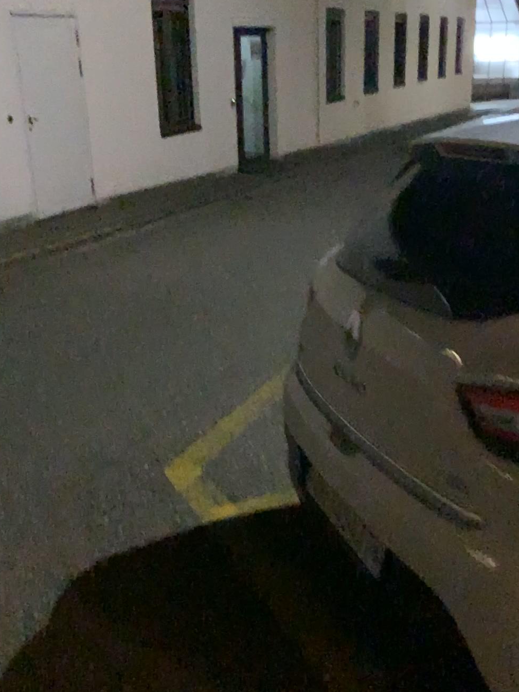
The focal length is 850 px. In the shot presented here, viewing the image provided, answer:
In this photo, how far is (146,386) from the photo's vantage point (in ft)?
14.9

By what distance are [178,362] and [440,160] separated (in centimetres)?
288

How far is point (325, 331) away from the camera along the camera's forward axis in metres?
2.27

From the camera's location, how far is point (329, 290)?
87.7 inches

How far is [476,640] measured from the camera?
1539mm

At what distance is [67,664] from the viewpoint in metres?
2.34

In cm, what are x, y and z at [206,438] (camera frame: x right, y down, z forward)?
(-24, 41, 379)

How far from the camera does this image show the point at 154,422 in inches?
159

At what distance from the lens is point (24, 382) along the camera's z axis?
4.73m

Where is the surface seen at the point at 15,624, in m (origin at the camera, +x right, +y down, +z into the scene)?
(-0.72, 0.83, 2.54)

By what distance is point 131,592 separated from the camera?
8.76 feet

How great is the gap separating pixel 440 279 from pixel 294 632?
46.6 inches

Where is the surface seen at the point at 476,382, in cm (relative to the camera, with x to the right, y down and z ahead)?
(41, 7, 157)

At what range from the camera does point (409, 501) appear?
1.74 m
